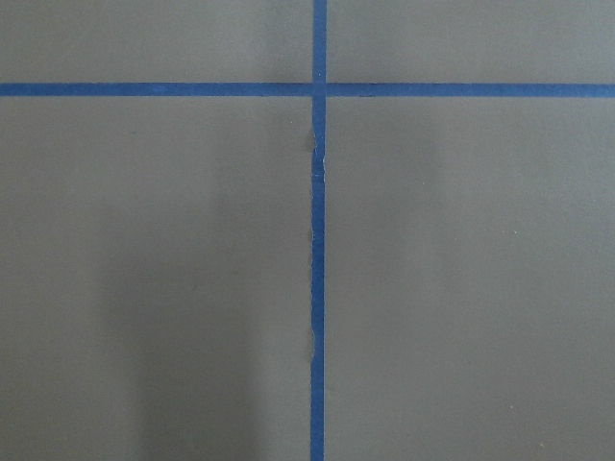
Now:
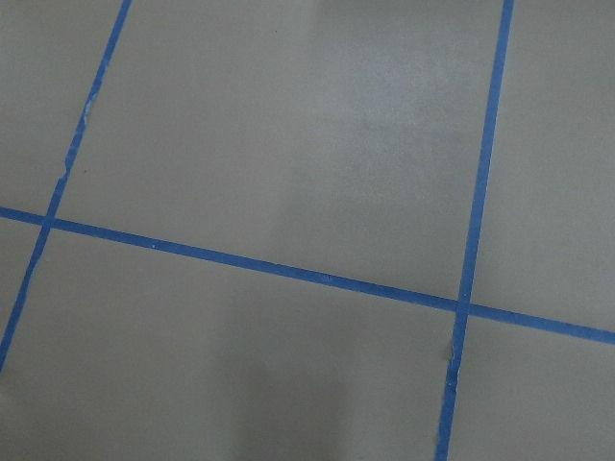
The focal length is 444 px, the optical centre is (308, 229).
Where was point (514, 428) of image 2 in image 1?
[390, 206]
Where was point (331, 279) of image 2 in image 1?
[163, 87]
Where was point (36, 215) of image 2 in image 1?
out of view
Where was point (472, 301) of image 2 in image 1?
[328, 80]
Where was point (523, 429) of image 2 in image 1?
[399, 205]
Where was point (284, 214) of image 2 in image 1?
[91, 21]
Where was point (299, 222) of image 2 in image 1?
[111, 27]
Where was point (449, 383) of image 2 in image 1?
[316, 175]
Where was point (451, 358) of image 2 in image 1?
[314, 148]
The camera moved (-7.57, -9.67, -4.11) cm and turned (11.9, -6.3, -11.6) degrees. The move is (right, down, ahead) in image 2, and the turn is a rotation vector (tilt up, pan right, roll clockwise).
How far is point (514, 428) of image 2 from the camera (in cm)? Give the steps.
Match in image 1: (390, 206)
Lens distortion: small
Corrected for the turn = (390, 206) rotated by (-11.9, 6.3, 11.6) degrees = (437, 322)
Parallax in y = 322 − 428 = -106 px
Pixels from centre = 322 − 229 = 93 px
Depth = (focal length × move down − pixels from centre × move ahead) ÷ parallax = (444 × (-9.67) − 93 × (-4.11)) ÷ (-106) = (-4293.48 − (-382.23)) ÷ (-106) = -3911.25 ÷ (-106) = 36.9 cm
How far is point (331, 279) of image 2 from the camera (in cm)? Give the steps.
Match in image 1: (163, 87)
Lens distortion: small
Corrected for the turn = (163, 87) rotated by (-11.9, 6.3, 11.6) degrees = (241, 166)
Parallax in y = 166 − 279 = -113 px
Pixels from centre = 166 − 229 = -63 px
Depth = (focal length × move down − pixels from centre × move ahead) ÷ parallax = (444 × (-9.67) − (-63) × (-4.11)) ÷ (-113) = (-4293.48 − 258.93) ÷ (-113) = -4552.41 ÷ (-113) = 40.3 cm
